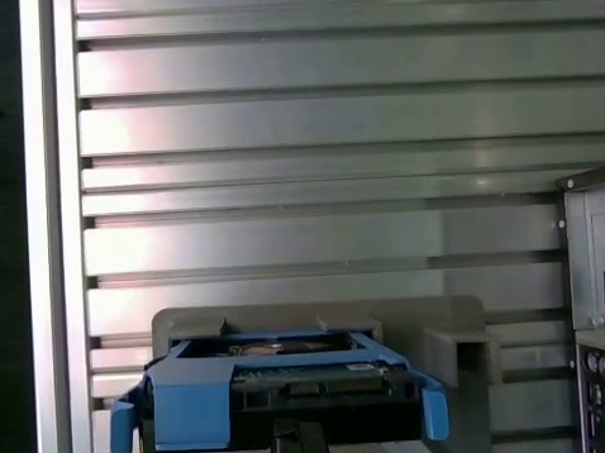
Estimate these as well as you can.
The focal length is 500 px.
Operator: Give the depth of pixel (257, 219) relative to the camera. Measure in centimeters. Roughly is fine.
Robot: 33 cm
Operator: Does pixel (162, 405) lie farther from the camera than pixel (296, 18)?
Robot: No
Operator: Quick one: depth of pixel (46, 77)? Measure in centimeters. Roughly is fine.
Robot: 33 cm
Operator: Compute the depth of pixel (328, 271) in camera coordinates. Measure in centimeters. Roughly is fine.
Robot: 33 cm
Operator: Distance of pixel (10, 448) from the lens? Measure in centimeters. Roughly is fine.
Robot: 106 cm
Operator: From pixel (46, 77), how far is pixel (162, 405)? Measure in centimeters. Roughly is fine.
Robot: 26 cm
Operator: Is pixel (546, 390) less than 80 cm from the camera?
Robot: Yes
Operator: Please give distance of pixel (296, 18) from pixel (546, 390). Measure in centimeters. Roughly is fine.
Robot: 30 cm
